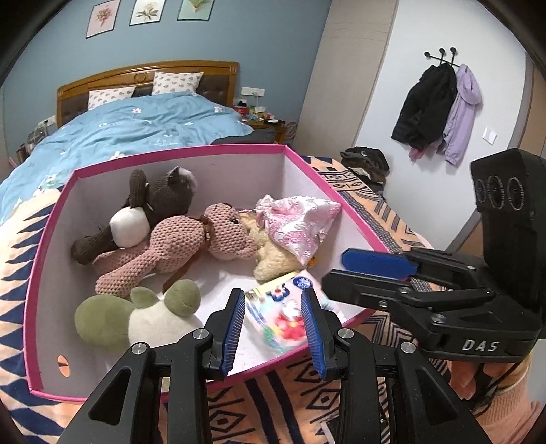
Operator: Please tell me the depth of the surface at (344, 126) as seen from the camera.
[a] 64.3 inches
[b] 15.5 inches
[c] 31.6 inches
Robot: a
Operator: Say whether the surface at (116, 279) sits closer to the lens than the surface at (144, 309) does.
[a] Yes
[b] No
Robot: b
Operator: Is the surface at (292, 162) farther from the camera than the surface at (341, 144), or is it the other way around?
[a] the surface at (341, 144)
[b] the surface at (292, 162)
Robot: a
